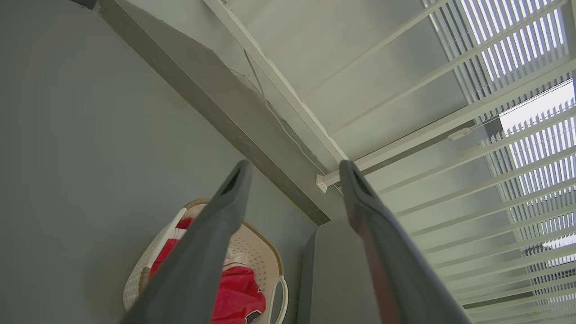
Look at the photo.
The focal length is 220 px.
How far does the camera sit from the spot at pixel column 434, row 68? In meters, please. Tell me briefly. The camera sees the spot at pixel column 434, row 68 at a depth of 0.88 m.
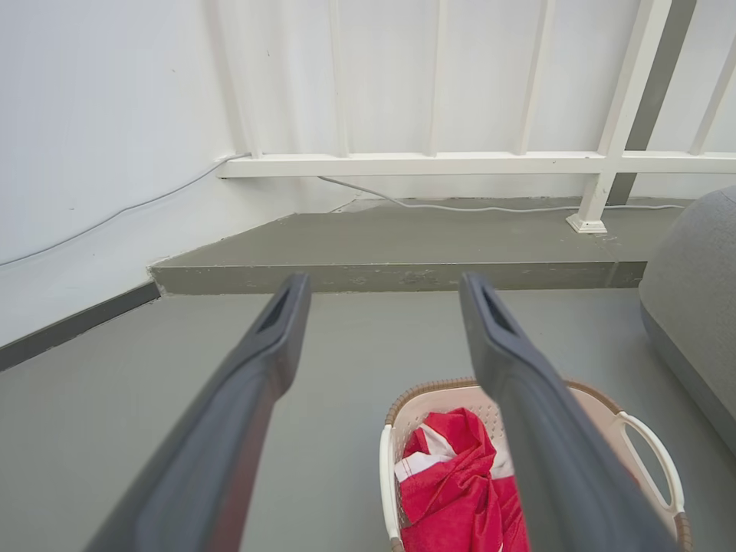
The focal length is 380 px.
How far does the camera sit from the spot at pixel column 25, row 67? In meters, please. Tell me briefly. The camera sees the spot at pixel column 25, row 67 at a depth of 0.53 m.
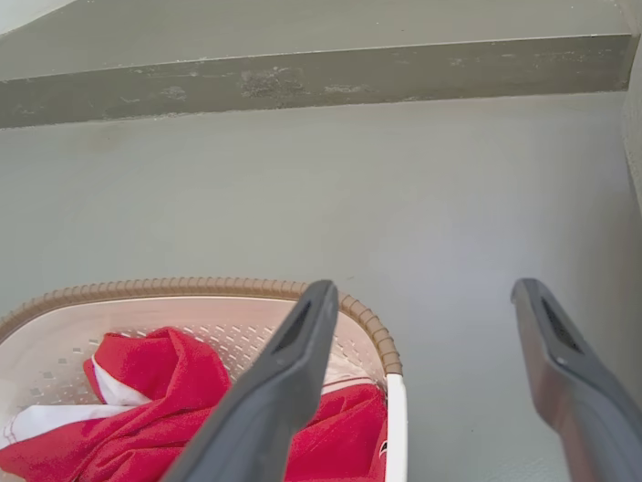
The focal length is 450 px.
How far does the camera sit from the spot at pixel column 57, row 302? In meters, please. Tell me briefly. The camera sees the spot at pixel column 57, row 302 at a depth of 0.33 m.
